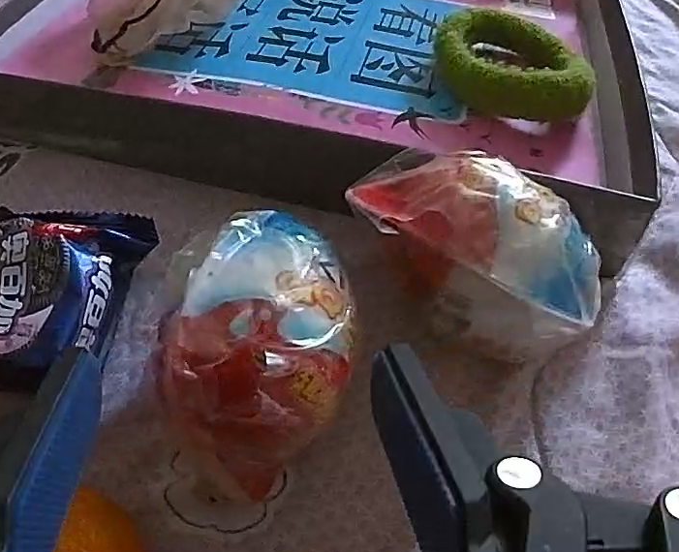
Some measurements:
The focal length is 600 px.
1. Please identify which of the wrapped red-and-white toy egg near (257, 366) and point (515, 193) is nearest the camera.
The wrapped red-and-white toy egg near (257, 366)
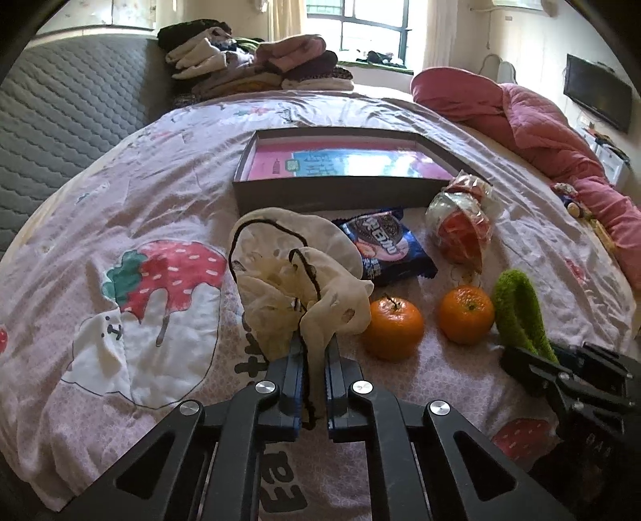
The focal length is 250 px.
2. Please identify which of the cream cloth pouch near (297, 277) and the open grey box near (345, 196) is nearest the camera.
The cream cloth pouch
